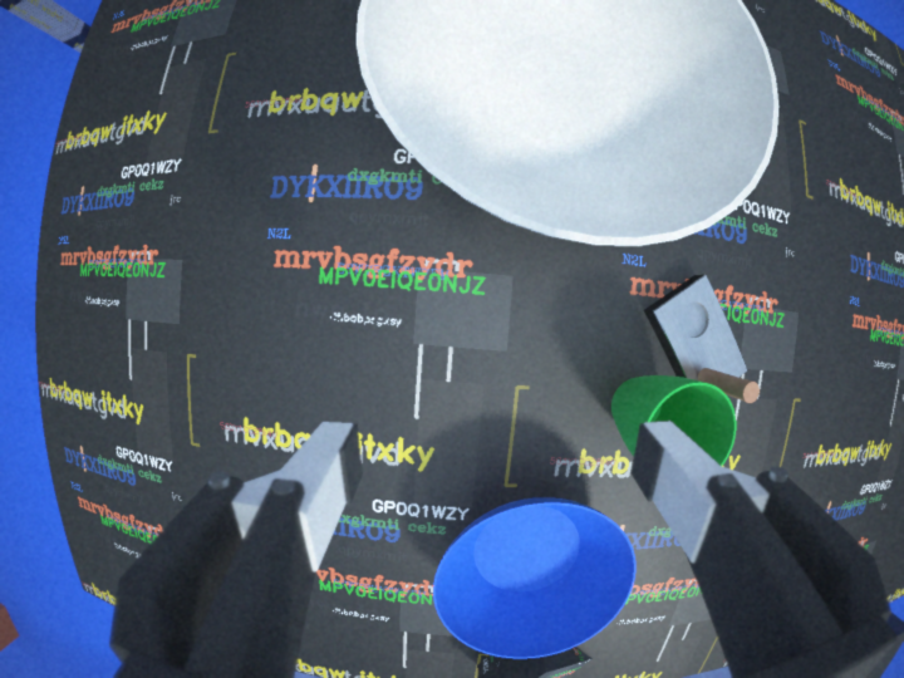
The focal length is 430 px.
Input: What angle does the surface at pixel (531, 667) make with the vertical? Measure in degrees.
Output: 0
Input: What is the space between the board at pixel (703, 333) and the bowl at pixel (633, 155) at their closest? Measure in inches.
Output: 1.8
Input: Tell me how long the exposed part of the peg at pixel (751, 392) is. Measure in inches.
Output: 1.7
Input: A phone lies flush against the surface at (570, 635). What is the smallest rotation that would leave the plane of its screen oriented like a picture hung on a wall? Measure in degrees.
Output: 16
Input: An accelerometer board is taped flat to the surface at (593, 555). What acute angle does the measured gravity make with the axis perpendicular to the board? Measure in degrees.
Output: 55
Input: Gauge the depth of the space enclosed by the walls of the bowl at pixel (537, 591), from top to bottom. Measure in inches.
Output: 1.5
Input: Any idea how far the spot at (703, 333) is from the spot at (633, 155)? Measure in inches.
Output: 4.0
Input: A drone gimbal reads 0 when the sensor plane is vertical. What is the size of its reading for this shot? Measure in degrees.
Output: 85
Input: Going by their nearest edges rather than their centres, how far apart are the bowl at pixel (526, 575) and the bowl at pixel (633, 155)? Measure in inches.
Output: 4.5
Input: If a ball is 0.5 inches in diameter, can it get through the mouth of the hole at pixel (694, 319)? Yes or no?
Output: yes
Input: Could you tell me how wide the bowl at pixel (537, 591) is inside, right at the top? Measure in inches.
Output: 4.0
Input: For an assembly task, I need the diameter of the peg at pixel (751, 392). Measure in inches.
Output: 0.4
